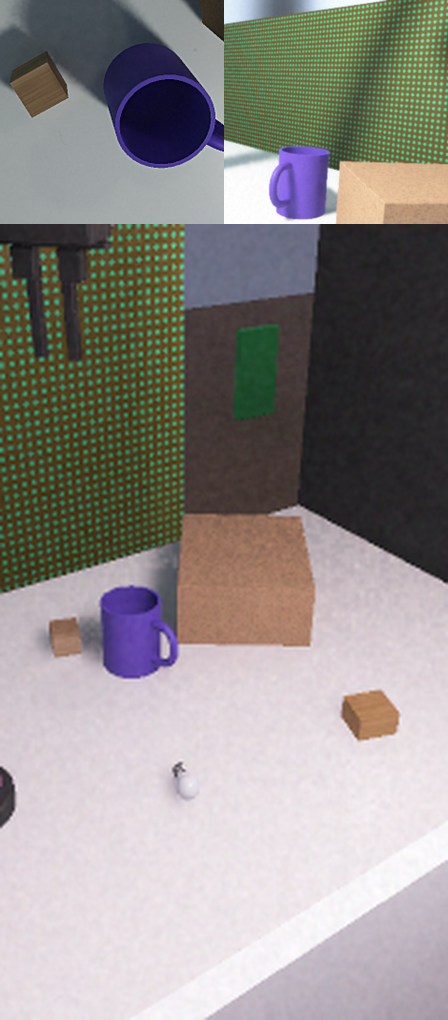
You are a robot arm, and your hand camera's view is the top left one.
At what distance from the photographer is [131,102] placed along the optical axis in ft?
1.54

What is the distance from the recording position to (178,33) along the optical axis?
18.07 inches

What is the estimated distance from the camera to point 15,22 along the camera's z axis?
44.1 centimetres

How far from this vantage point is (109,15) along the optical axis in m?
0.45

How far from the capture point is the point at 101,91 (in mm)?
469

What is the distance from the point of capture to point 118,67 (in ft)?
1.43

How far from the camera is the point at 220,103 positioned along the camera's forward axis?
484 millimetres

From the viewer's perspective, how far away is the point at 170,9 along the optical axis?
0.45m
